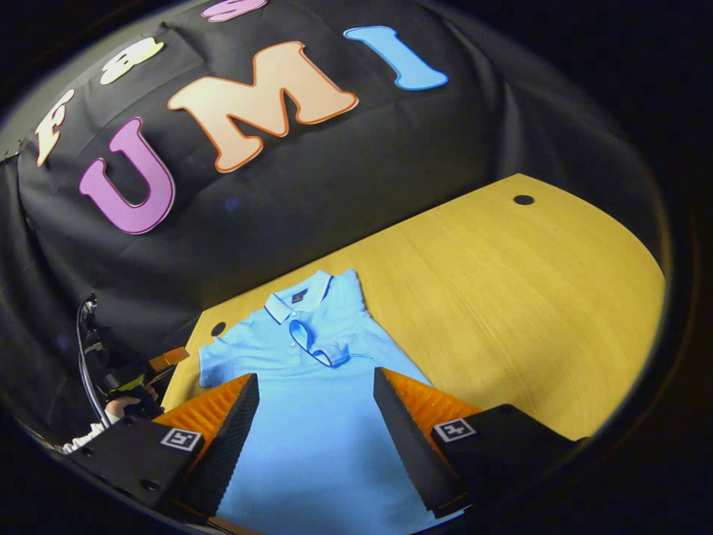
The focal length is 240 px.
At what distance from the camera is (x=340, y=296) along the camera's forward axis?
445mm

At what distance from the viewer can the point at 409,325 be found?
0.342 meters

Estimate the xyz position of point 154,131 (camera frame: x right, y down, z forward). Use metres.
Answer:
(-0.438, -0.374, 0.308)

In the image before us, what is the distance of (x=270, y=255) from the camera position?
22.79 inches

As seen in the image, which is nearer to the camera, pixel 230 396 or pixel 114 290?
pixel 230 396

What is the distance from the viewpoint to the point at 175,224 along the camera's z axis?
1.490 ft

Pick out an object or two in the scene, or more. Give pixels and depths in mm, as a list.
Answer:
- light blue polo shirt [311, 438]: 226 mm
- wooden table [504, 282]: 328 mm

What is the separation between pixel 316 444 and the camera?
217 mm

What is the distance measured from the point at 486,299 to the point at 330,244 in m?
0.403

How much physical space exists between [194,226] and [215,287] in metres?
0.216

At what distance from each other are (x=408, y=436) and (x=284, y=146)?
0.552m

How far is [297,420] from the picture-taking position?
0.256 m

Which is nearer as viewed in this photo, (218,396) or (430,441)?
(430,441)

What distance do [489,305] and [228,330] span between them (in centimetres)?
55.8

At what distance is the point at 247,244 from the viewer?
0.545 m

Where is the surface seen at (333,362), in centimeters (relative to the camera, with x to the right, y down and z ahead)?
(-2.9, 15.3, 31.5)

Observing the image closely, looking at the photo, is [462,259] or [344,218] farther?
[344,218]

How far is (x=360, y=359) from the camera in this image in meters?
0.320
